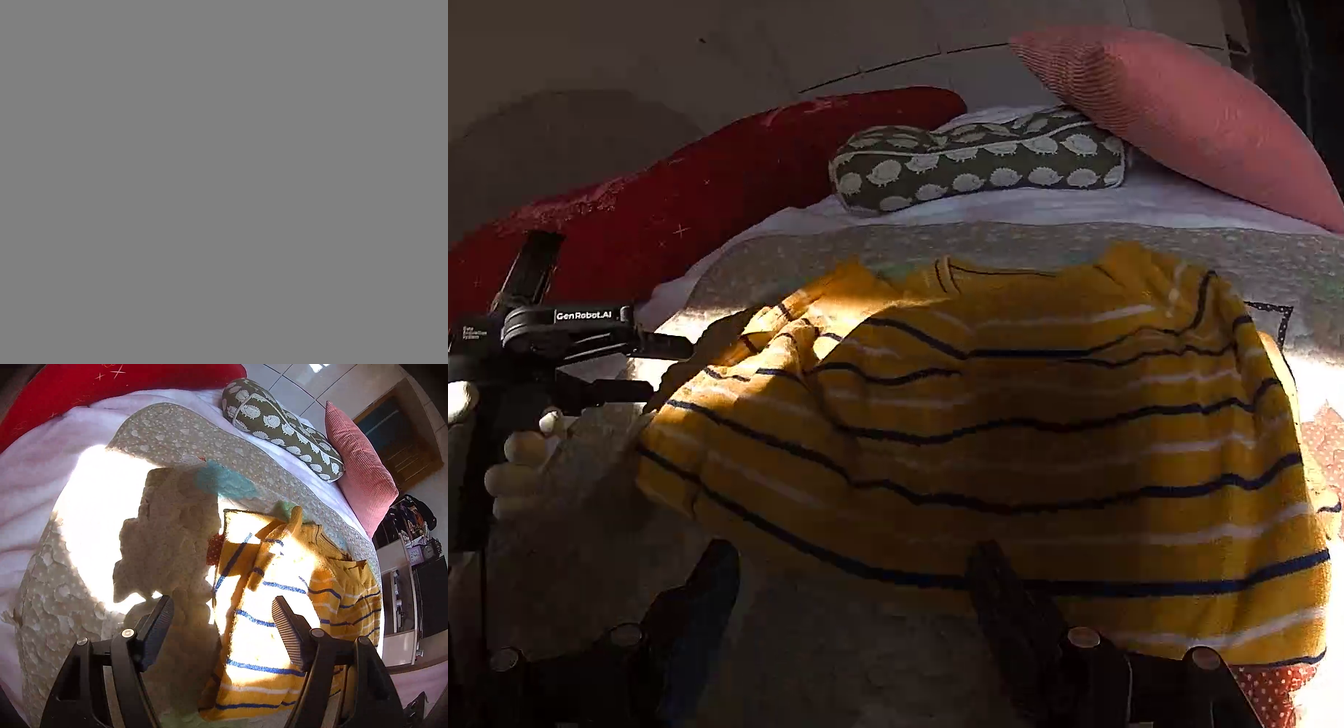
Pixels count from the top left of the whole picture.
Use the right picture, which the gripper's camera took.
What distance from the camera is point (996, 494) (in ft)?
0.625

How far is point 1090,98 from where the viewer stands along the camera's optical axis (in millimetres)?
401

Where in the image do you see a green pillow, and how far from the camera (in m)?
(977, 160), 0.531 m

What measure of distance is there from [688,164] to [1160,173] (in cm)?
71.7

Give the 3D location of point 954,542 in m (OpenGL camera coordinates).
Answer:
(0.026, -0.076, -0.182)

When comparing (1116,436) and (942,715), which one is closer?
(942,715)

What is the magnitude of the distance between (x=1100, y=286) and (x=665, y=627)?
0.293m

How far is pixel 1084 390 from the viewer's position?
0.702 ft

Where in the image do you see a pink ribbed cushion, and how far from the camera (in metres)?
(1173,116), 0.323 metres

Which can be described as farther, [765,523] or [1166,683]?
[765,523]

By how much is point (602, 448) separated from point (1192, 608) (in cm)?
46.6

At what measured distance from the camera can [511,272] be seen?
0.205 meters

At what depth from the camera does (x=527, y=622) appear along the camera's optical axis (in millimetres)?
207

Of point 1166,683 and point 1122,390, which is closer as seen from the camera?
point 1166,683

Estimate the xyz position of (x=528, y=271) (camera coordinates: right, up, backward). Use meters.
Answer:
(-0.235, 0.072, -0.216)

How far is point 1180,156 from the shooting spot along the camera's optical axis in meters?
0.386

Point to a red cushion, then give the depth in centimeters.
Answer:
(685,218), 61.5 centimeters

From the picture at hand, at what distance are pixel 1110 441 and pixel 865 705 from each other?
16.1 centimetres

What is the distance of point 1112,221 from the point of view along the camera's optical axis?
43.0cm

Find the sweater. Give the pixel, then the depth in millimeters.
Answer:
(1006, 452), 204 millimeters

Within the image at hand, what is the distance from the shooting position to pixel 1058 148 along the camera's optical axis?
1.636ft
